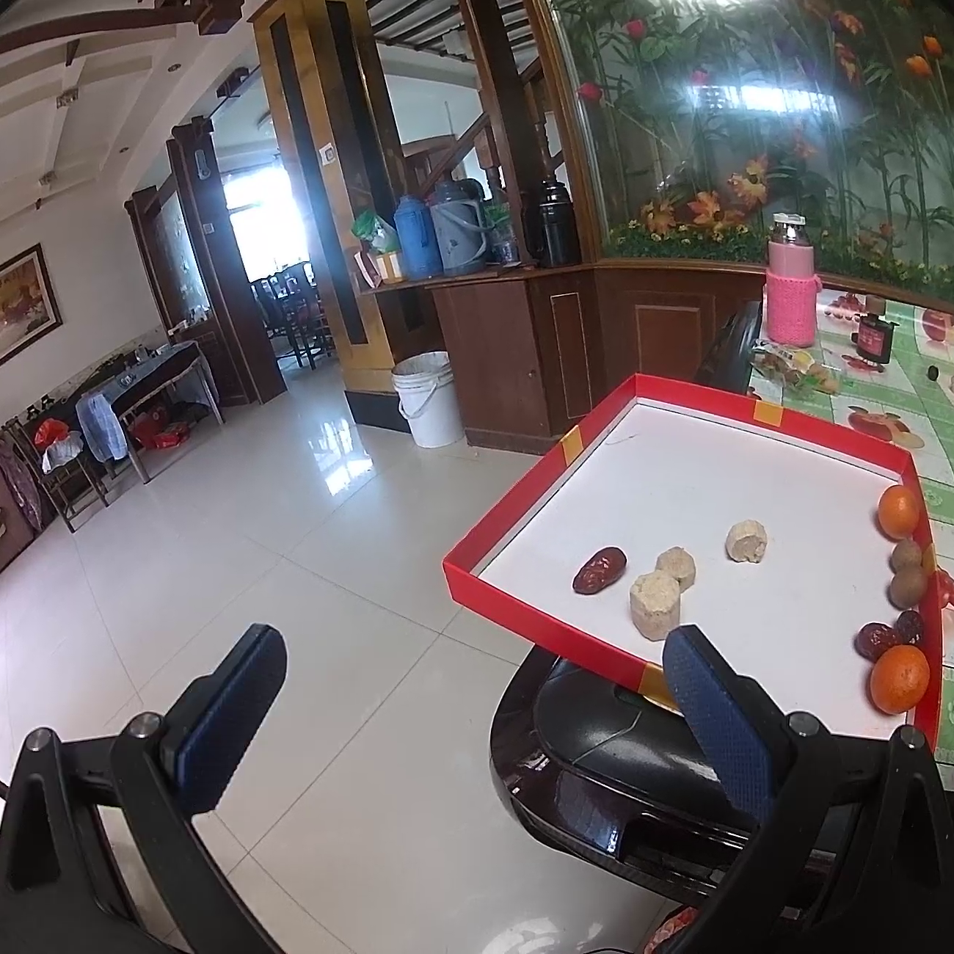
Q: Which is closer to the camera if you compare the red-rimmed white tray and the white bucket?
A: The red-rimmed white tray
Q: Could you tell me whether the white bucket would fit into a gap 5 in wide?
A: No
